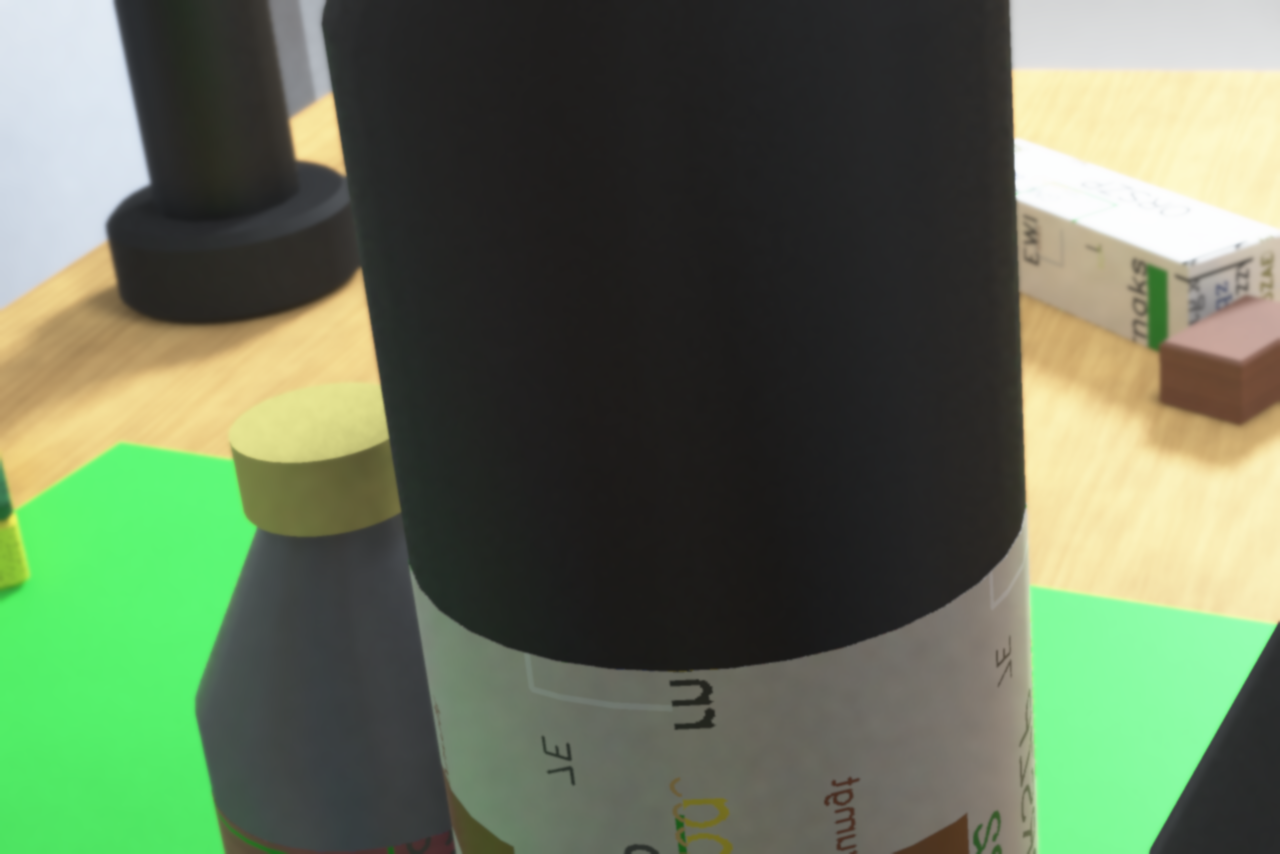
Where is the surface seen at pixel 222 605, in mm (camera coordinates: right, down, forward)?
(-118, 51, 639)

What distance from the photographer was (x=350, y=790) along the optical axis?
0.358 metres

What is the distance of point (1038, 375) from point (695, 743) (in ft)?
1.500

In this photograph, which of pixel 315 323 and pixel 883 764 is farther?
pixel 315 323

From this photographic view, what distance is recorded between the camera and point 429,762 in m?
0.359

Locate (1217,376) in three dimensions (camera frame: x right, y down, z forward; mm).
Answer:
(173, -15, 675)

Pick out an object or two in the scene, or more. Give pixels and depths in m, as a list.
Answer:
- block [1225, 362]: 0.671 m

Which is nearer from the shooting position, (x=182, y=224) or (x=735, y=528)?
(x=735, y=528)

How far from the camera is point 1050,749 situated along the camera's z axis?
53.3 centimetres

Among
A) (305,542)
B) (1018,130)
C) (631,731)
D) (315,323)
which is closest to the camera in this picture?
(631,731)

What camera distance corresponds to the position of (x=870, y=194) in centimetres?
26.3

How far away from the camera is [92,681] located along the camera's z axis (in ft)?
1.994

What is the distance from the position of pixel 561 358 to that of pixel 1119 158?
2.216 ft

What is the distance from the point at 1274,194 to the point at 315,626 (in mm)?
584

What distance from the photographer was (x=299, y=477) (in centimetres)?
35.1

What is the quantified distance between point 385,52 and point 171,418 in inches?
20.37

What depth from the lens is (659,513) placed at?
0.899ft

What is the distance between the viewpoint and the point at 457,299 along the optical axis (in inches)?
10.72
